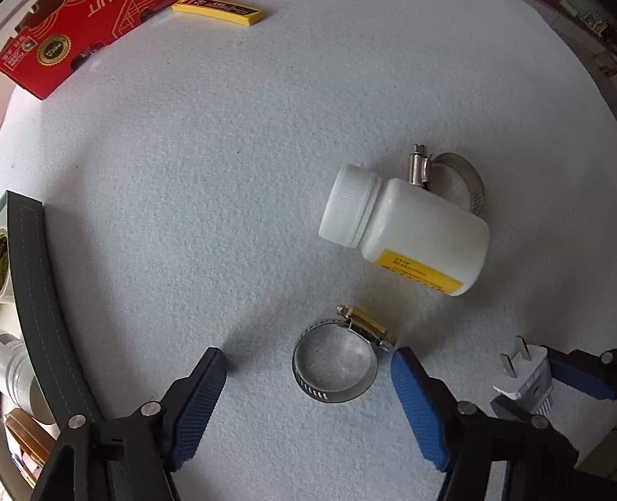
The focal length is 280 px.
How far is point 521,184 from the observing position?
125 mm

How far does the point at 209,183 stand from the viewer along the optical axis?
124 millimetres

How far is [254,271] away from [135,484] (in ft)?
0.304

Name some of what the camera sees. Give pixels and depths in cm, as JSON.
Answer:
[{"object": "white-felt bench", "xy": [225, 162], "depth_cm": 12.6}, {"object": "small hose clamp", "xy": [338, 366], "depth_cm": 11.0}]

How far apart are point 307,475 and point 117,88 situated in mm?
266

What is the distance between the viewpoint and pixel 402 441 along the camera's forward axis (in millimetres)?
104

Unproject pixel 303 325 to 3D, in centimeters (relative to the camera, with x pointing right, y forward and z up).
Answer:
(-0.2, 11.3, -3.1)

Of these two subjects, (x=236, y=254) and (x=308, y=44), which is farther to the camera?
(x=308, y=44)

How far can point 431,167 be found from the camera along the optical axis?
11.4 cm

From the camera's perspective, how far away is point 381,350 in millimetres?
111

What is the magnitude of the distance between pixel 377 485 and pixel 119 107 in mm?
270

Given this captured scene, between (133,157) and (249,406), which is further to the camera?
(133,157)

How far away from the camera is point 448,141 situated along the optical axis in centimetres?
12.8

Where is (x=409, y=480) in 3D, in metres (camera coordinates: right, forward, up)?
(0.053, 0.099, -0.116)

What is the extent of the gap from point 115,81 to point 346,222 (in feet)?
0.660

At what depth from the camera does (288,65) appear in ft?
0.447

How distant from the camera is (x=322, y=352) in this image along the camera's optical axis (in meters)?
0.111

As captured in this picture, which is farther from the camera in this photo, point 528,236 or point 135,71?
point 135,71
